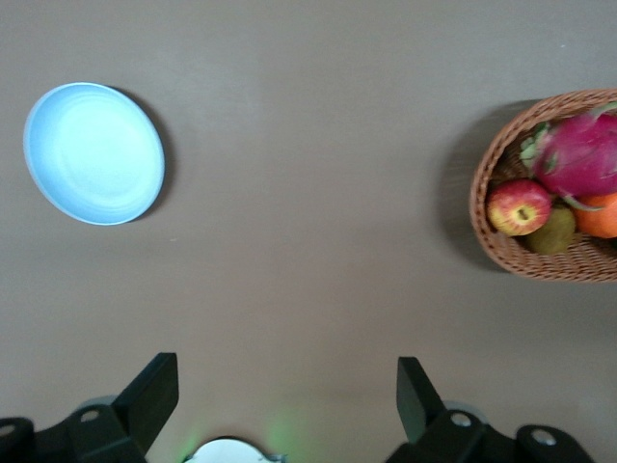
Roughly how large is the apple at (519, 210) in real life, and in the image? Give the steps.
Real span ≈ 7.1 cm
Edges: (519, 179), (519, 235)
Span in pixels = 235 − 179 = 56 px
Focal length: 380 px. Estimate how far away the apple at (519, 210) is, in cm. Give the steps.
Depth = focal length × real span ÷ span in pixels = 380 × 7.1 ÷ 56 = 48.2 cm
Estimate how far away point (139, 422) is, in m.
0.118
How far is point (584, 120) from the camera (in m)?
0.422
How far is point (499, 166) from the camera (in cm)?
51.4
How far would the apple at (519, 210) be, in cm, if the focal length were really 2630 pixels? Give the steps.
Depth = focal length × real span ÷ span in pixels = 2630 × 7.1 ÷ 56 = 333.4 cm
